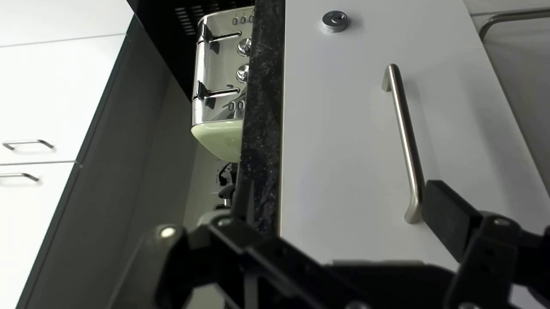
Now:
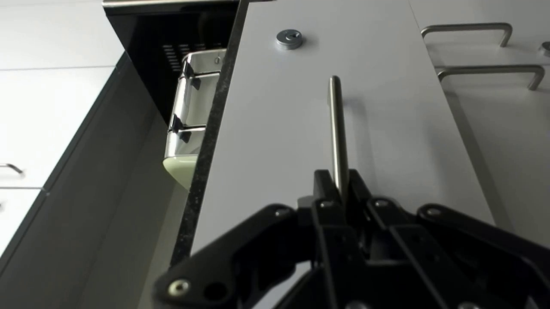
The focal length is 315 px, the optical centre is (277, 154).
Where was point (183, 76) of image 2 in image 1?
[201, 41]
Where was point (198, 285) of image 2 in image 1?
on the gripper
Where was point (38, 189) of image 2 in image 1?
[71, 162]
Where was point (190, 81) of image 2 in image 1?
[209, 45]
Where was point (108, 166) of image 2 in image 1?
[130, 136]
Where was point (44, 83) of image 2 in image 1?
[57, 56]
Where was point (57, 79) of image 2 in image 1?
[70, 50]
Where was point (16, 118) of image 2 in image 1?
[36, 93]
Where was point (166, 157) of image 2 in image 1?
[194, 124]
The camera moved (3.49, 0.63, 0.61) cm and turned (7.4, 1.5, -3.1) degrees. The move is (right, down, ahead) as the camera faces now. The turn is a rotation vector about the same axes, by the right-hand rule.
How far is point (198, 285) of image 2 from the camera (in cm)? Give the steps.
Same point in image 1: it moves with the camera, so can't triangulate
Estimated depth ≈ 8.4 cm
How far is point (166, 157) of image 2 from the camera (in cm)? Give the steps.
Same point in image 1: (194, 124)
Lens distortion: small
With the camera's turn undone = (194, 124) rotated by (-7.4, -1.5, 3.1) degrees = (186, 160)
Parallax in x = 186 - 166 = 20 px
Pixels from centre = 186 - 277 = -91 px
Depth = (focal length · move right - pixels from centre · move ahead) / parallax = (315 · 3.49 - (-91) · 0.61) / 20 = (1099.35 - (-55.51)) / 20 = 1154.86 / 20 = 57.7 cm
